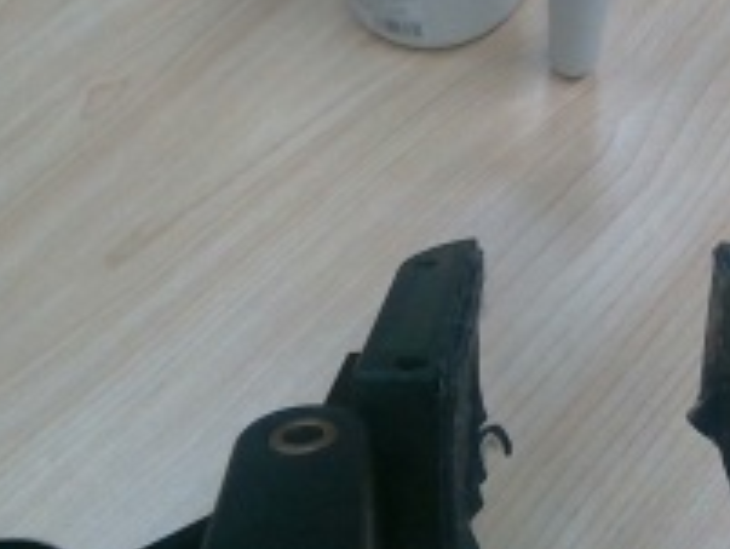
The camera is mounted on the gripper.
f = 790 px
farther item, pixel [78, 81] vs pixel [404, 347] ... Pixel [78, 81]
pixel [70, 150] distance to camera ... 30.5 cm
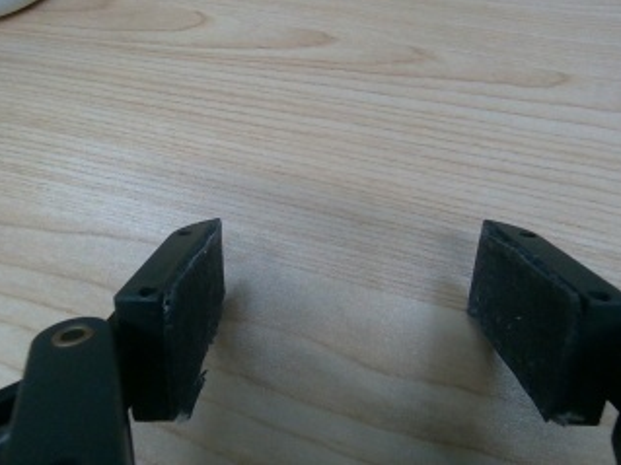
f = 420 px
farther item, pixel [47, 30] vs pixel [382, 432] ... Pixel [47, 30]
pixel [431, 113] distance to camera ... 13.8 cm
